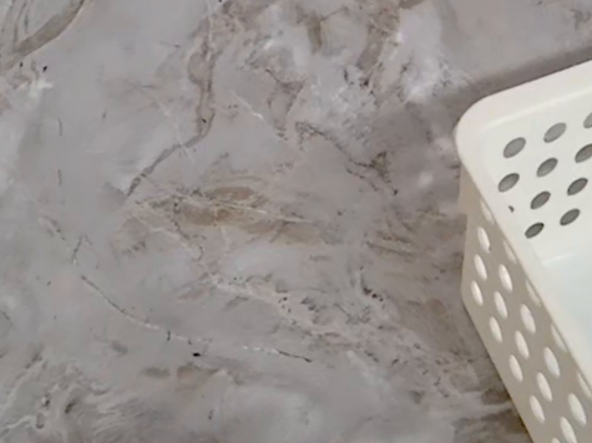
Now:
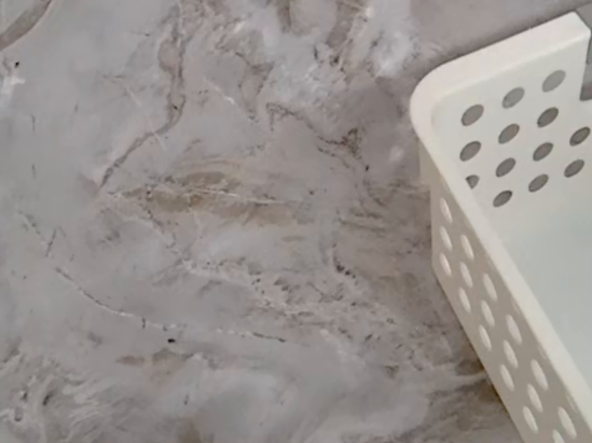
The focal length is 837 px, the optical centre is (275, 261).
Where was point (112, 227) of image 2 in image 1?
[139, 237]
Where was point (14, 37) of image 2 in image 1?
[42, 41]
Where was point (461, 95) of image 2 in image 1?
[506, 127]
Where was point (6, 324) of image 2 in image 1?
[29, 329]
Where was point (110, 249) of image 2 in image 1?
[136, 259]
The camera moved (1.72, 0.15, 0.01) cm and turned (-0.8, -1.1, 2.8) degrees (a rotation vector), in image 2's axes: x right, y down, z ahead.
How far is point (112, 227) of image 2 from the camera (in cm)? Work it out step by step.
Match in image 1: (139, 237)
Lens distortion: small
Corrected for the turn = (139, 237) rotated by (0.8, 1.1, -2.8) degrees = (154, 232)
Parallax in x = 154 - 112 = 42 px
Pixels from centre = 154 - 275 = -121 px
Depth = (focal length * move right - pixels from centre * move ahead) / parallax = (837 * 1.72 - (-121) * 0.01) / 42 = (1439.64 - (-1.21)) / 42 = 1440.85 / 42 = 34.3 cm
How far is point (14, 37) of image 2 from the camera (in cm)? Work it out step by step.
Match in image 1: (42, 41)
Lens distortion: small, but non-square pixels can throw off triangulation
Estimated depth: about 41.7 cm
